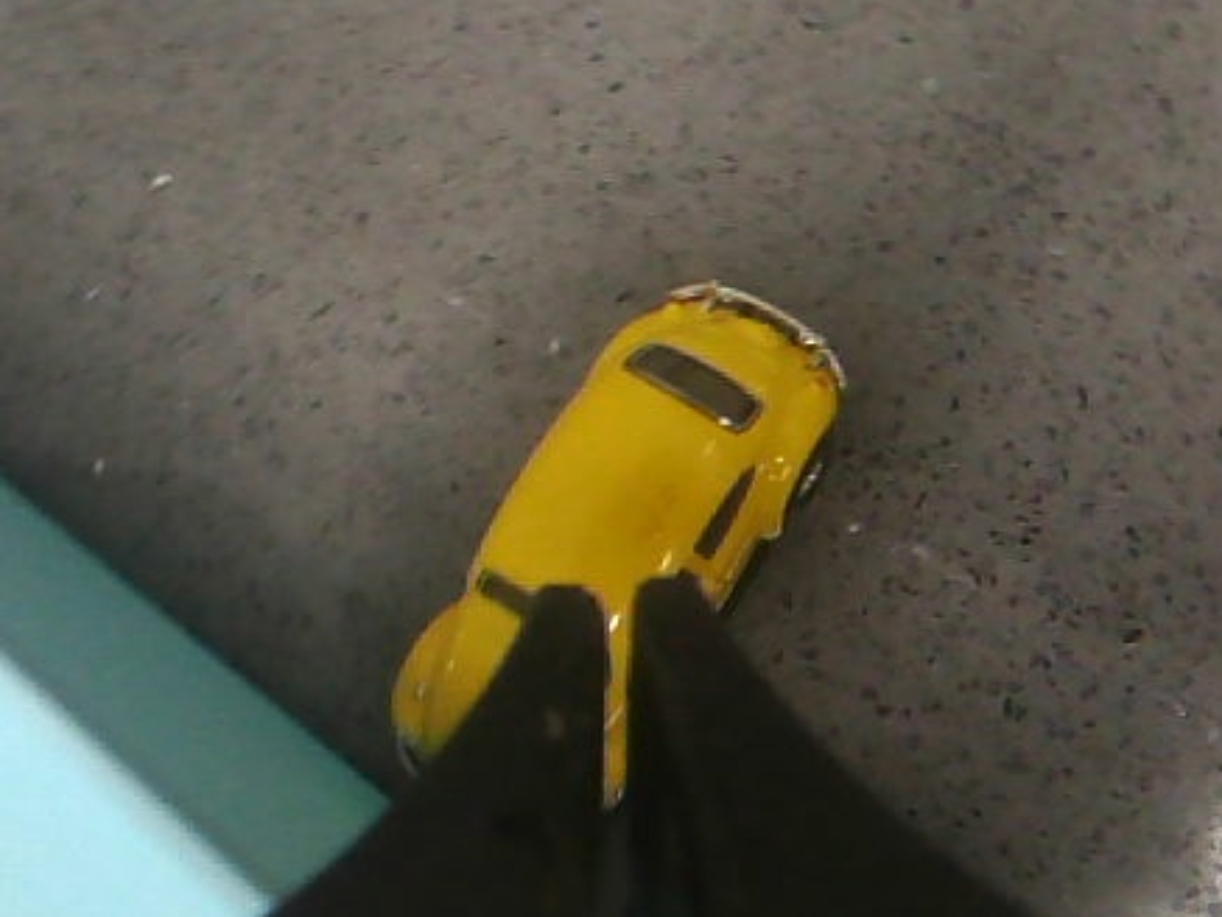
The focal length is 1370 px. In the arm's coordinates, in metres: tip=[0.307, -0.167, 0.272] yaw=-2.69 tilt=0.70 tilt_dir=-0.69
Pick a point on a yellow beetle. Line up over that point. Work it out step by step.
Yellow beetle: pixel (680, 457)
Spot straight below the gripper: (844, 750)
Offset right in the picture ≈ -0.023 m
Offset up in the picture ≈ 0.050 m
Picture right, in the arm's axes = (cos(yaw), sin(yaw)) = (cos(-2.69), sin(-2.69)) = (-0.900, -0.436)
Picture up, in the arm's axes = (-sin(yaw), cos(yaw)) = (0.436, -0.900)
Move = offset right × picture right + offset up × picture up = -0.023 × (-0.900, -0.436) + 0.050 × (0.436, -0.900) = (0.042, -0.035) m
Target = tip + move = (0.307, -0.167) + (0.042, -0.035) = (0.349, -0.202) m
Distance to move = √(0.042² + (-0.035)²) = 0.055 m
Lined up already (within 0.02 m)? 0.055 ≥ 0.02, so no
